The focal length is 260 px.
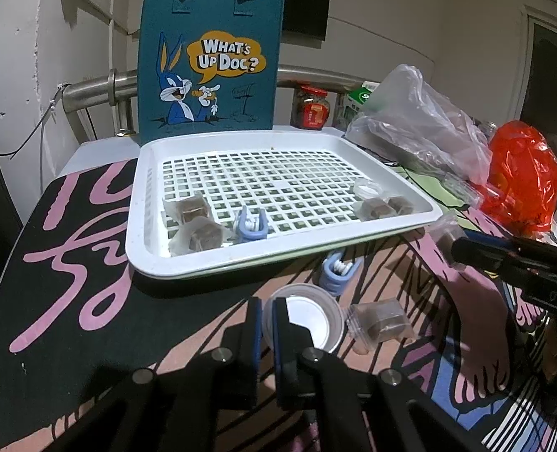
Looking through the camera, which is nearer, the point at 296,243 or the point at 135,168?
the point at 296,243

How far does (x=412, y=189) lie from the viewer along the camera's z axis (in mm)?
289

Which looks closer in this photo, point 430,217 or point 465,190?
point 430,217

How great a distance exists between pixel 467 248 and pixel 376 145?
37.4 centimetres

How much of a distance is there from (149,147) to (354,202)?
26.8cm

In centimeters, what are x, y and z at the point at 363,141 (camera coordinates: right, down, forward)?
(17.5, -17.4, 48.5)

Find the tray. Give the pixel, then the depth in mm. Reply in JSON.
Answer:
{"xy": [137, 223], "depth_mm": 171}

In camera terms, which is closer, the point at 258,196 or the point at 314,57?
the point at 258,196

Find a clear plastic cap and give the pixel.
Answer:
[306,321]

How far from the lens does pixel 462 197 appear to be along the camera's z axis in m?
0.373

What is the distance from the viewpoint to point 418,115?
402 millimetres

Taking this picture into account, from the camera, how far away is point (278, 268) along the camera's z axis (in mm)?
204

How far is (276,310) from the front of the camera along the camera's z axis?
105mm

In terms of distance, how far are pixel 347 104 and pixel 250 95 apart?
0.268m

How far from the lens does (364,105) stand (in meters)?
0.514

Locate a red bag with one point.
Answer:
(524, 178)

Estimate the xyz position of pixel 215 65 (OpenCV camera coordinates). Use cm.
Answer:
(-10.9, -29.2, 38.6)

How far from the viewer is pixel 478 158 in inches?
13.52

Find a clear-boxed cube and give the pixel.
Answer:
[381, 321]

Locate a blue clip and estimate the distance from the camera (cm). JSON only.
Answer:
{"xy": [252, 227], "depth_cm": 20.2}

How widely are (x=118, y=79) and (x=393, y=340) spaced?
1.933 feet

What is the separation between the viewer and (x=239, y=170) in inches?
12.33
